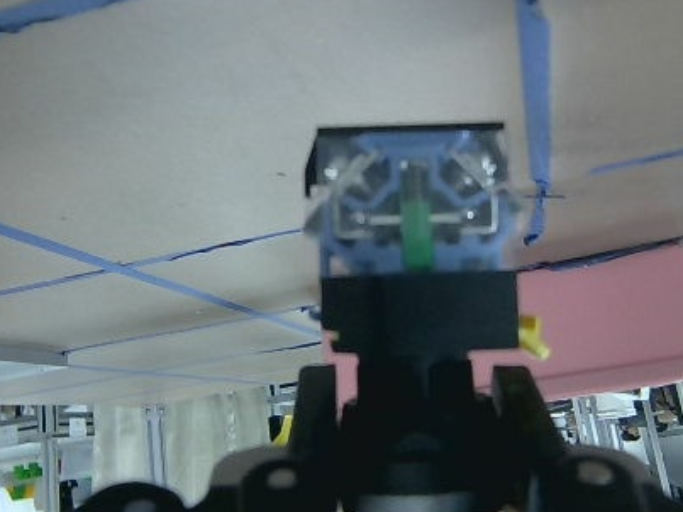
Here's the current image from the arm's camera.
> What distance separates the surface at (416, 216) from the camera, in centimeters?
13.5
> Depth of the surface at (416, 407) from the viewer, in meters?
0.136
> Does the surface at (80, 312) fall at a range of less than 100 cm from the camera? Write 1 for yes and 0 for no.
1
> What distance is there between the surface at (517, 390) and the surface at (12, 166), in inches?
8.6
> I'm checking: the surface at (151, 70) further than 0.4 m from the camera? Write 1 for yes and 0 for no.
0
